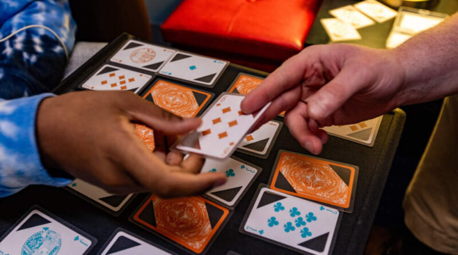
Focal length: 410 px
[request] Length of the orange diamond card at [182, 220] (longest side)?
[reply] About 89 mm.
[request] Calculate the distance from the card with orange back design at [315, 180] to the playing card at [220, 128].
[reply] They're about 115 mm apart.
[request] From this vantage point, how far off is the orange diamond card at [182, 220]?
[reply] Somewhere near 415 mm.
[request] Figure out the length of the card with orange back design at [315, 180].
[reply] It's 90 mm long.
